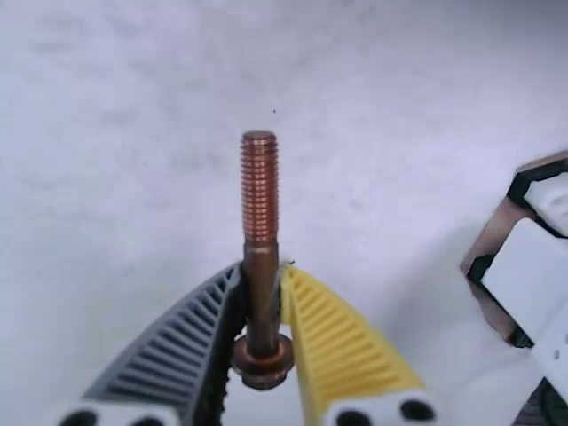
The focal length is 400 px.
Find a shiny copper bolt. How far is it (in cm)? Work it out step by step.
Pixel: (263, 358)
Edge pixels: (262, 131), (262, 389)
Size in the image = 389 - 131 = 258 px
Physical size ≈ 7.8 cm
Depth = focal length * physical size / size in the image = 400 * 7.8 / 258 = 12.1 cm
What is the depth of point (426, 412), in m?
0.076
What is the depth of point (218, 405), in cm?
8.8
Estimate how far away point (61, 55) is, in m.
0.165
